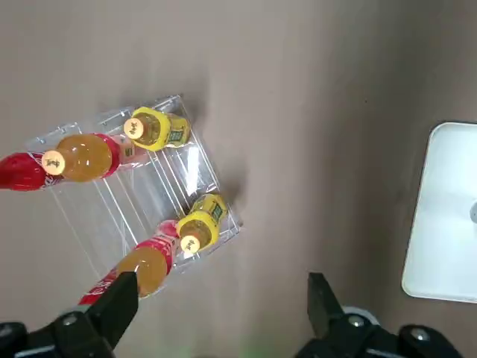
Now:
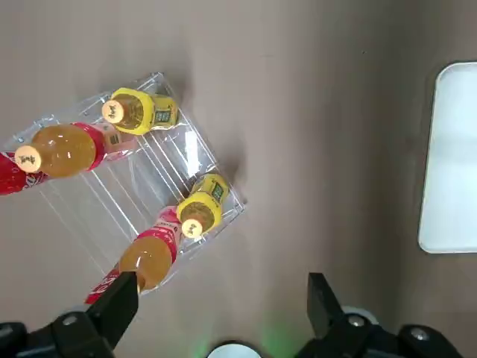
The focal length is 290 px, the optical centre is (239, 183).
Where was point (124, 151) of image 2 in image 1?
[136, 164]
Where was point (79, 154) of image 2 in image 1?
[97, 162]
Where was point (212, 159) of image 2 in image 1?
[214, 179]
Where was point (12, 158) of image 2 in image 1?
[37, 159]
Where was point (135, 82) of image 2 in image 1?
[154, 101]
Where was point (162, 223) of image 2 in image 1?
[161, 235]
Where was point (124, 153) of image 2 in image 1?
[135, 165]
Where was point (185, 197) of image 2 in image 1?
[185, 213]
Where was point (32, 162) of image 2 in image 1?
[56, 166]
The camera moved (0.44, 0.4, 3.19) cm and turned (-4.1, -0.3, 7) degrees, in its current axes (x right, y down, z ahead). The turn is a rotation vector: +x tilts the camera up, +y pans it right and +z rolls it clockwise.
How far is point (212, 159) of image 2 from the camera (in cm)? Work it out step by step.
Same point in image 1: (214, 179)
Lens distortion: small
With the camera's turn undone = (214, 179) rotated by (4.1, 0.3, -7) degrees = (214, 161)
Disparity in x = 214 − 212 = 2 px, too small to triangulate
Depth ≈ 58.5 cm
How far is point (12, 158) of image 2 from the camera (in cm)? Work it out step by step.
Same point in image 1: (37, 159)
Lens distortion: small
With the camera's turn undone = (37, 159) rotated by (4.1, 0.3, -7) degrees = (35, 163)
Disparity in x = 35 − 12 = 23 px
Pixels from centre = 35 − 239 = -204 px
Depth = (focal length × move right − pixels from centre × move ahead) ÷ disparity = (290 × 0.44 − (-204) × 3.19) ÷ 23 = (127.6 − (-650.76)) ÷ 23 = 778.36 ÷ 23 = 33.8 cm
